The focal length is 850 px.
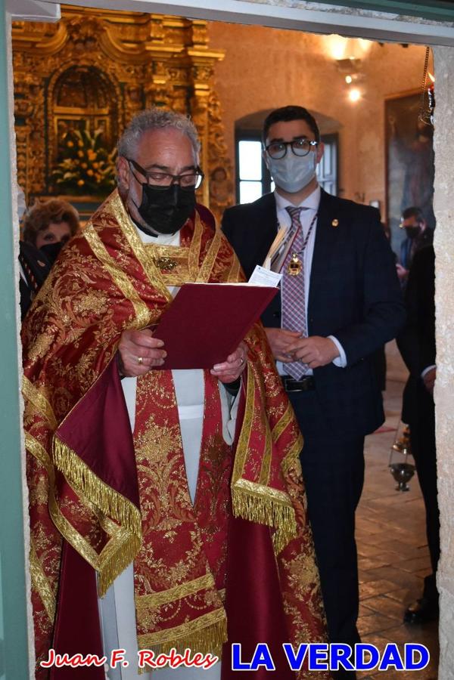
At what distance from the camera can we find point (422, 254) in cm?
399

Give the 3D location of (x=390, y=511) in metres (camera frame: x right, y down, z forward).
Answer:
(1.12, 1.18, 5.88)

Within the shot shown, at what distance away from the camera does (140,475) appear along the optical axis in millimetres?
2746

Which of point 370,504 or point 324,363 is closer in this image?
point 324,363

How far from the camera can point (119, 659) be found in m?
2.69

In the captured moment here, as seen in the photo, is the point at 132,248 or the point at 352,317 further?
the point at 352,317

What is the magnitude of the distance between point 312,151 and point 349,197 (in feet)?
31.6

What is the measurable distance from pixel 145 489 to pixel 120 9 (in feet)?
4.81

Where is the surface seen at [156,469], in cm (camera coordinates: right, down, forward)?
(-23, 42, 275)

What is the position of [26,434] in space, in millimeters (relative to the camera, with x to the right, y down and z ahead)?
(-605, 286, 2564)

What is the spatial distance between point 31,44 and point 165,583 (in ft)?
28.7

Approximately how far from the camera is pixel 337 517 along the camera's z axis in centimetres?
338

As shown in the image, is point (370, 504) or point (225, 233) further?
point (370, 504)

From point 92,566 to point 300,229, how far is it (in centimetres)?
155

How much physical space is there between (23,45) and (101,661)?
29.0 feet

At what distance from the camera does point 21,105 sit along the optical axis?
10.1 m

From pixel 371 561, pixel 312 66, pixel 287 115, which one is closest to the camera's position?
pixel 287 115

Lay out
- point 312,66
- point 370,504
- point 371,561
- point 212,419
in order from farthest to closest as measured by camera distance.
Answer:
1. point 312,66
2. point 370,504
3. point 371,561
4. point 212,419

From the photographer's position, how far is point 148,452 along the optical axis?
275 cm

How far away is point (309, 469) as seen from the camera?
11.1 ft

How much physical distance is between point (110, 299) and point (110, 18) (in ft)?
28.7

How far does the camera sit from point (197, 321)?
236cm

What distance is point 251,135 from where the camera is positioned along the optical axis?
12008 millimetres
